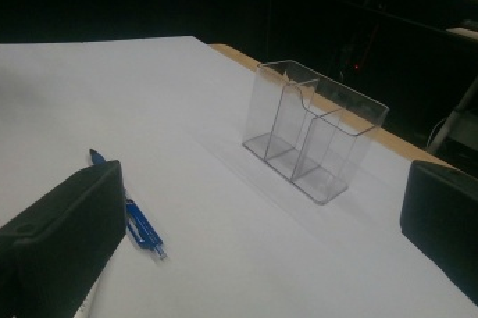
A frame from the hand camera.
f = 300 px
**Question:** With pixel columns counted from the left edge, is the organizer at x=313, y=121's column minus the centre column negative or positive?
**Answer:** Positive.

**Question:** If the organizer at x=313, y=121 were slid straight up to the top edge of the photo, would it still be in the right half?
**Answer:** Yes.

